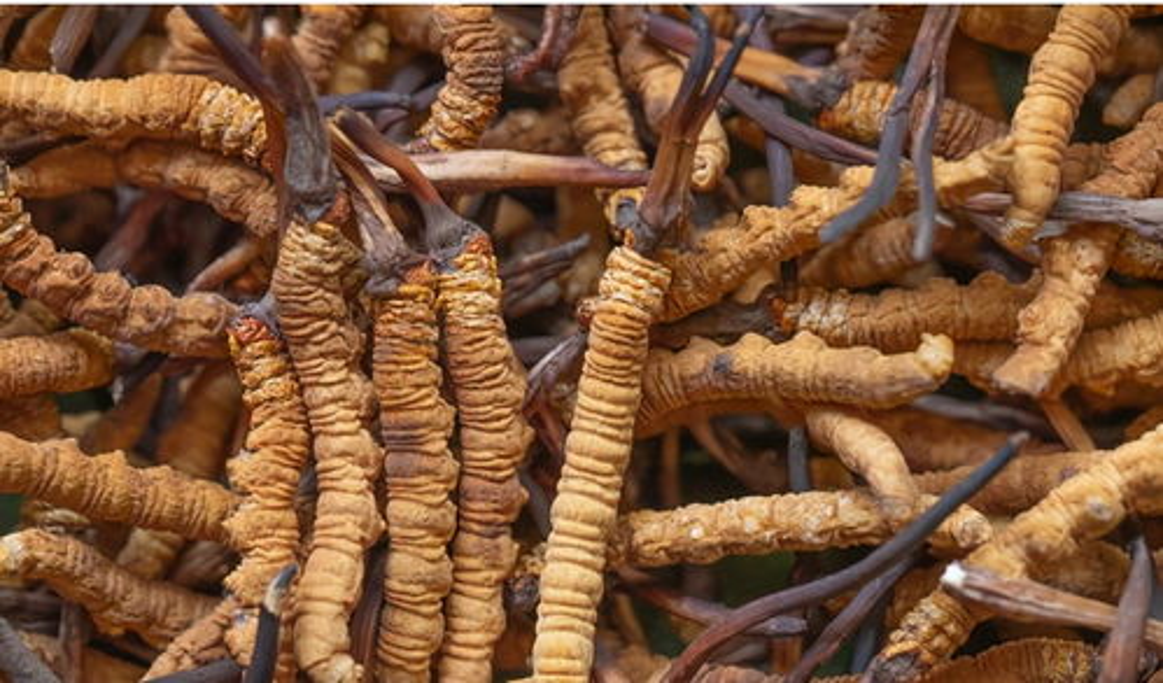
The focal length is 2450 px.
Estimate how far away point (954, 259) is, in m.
0.194
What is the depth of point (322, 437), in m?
0.177
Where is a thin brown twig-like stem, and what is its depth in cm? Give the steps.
Position in the image: (840, 576)
Endpoints: (663, 679), (1026, 437)
Span in the image = √((1026 − 663)² + (679 − 437)²) = 436 px
Actual span ≈ 3.1 cm
Depth = focal length × actual span ÷ span in the image = 2450 × 3.1 ÷ 436 = 17.4 cm
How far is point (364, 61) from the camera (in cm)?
19.8
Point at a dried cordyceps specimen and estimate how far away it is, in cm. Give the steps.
Position in the image: (618, 381)
Endpoints: (544, 674), (702, 17)
Span in the image = √((702 − 544)² + (674 − 17)²) = 676 px
Actual span ≈ 4.9 cm
Depth = focal length × actual span ÷ span in the image = 2450 × 4.9 ÷ 676 = 17.8 cm
